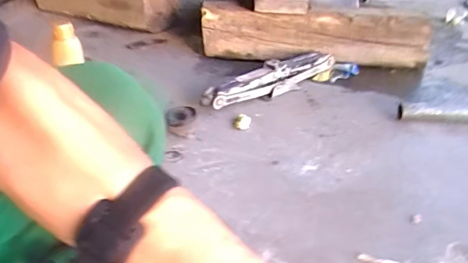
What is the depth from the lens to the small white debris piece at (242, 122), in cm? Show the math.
Opposite edges: (233, 122), (251, 122)
Physical size across the view ≈ 4.1 cm
Size in pixels = 251 - 233 = 18 px
Focal length ≈ 430 px
Depth = focal length * physical size / size in pixels = 430 * 4.1 / 18 = 97.9 cm
